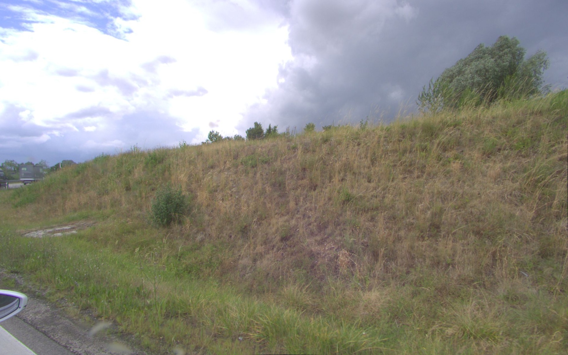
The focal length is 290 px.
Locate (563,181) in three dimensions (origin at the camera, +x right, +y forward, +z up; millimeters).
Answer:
(5209, 5424, 31)

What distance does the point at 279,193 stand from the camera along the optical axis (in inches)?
319

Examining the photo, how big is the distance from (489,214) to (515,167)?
1669 mm

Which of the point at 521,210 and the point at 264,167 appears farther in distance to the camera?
the point at 264,167

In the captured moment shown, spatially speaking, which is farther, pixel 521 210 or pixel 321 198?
pixel 321 198

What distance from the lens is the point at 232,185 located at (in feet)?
31.2

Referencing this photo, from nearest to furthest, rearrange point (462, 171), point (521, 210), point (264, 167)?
point (521, 210)
point (462, 171)
point (264, 167)

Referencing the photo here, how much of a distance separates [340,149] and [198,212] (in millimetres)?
4695

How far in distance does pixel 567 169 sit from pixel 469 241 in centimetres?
271

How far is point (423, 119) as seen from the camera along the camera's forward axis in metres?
9.06

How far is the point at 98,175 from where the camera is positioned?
1611cm

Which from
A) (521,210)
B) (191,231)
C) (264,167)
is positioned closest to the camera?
(521,210)

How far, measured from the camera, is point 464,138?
24.1 ft

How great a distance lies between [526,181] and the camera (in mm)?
5695

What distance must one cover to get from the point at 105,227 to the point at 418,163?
8.92 meters

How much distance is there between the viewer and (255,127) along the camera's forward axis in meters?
55.2

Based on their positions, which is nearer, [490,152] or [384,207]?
[384,207]

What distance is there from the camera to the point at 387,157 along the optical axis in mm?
7754

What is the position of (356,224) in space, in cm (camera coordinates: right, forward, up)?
(150, 608, -84)

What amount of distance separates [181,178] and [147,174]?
2.53 meters

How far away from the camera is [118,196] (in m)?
12.2

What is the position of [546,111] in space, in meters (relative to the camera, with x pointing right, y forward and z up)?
(6.65, 7.36, 1.73)

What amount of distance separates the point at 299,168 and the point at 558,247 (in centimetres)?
592
